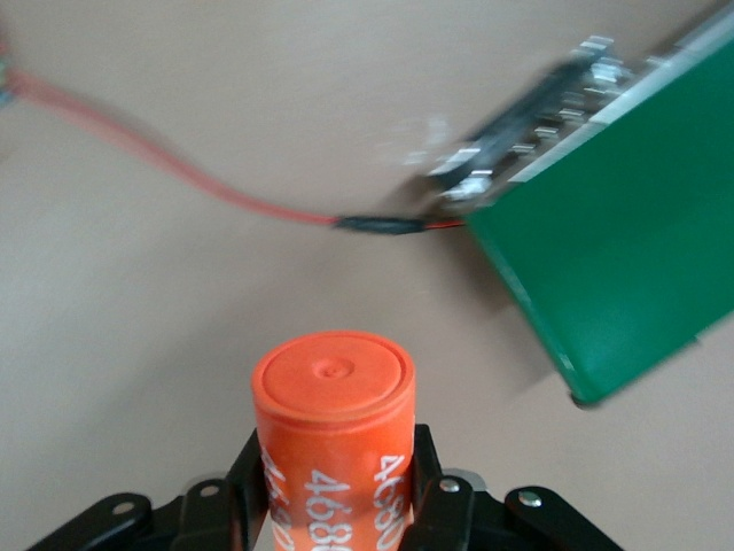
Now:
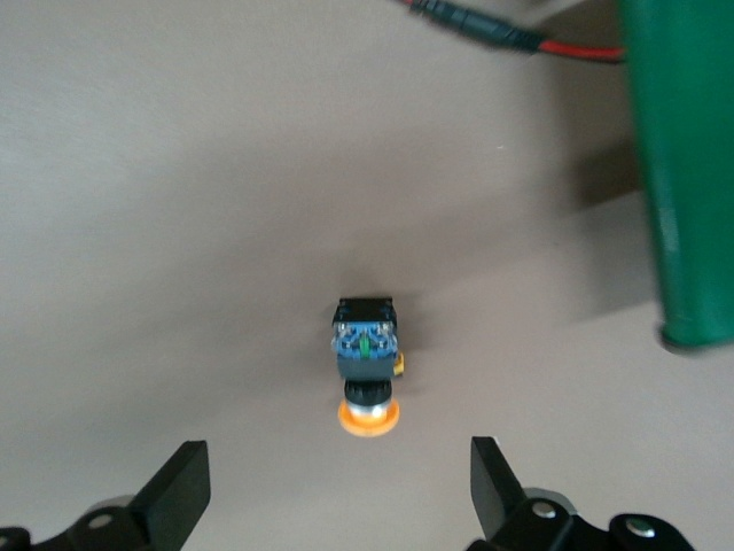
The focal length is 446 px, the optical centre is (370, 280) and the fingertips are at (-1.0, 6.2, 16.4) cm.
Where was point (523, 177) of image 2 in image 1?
[444, 305]
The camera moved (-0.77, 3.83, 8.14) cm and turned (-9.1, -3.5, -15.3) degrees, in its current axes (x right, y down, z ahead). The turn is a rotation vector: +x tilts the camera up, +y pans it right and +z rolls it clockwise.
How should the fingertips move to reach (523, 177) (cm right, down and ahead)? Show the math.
In image 1: (444, 305)
Lens distortion: small
Corrected for the turn = (444, 305) rotated by (9.1, 3.5, 15.3) degrees = (472, 257)
Disparity in y = 257 - 177 = 80 px
Pixels from centre = 257 - 280 = -23 px
Depth = (focal length * move down - pixels from centre * move ahead) / disparity = (446 * 3.83 - (-23) * 8.14) / 80 = (1708.18 - (-187.22)) / 80 = 1895.4 / 80 = 23.7 cm
Right of the camera = (x - centre x) * depth / focal length = (523 - 370) * 23.7 / 446 = 8.1 cm
Down from the camera = (y - centre y) * depth / focal length = (177 - 280) * 23.7 / 446 = -5.5 cm
Offset = (right, down, depth) - fingertips = (8.1, -5.5, 23.7) - (-1.0, 6.2, 16.4) = (9.1, -11.7, 7.3) cm
Would closing now pinch that exact spot? no
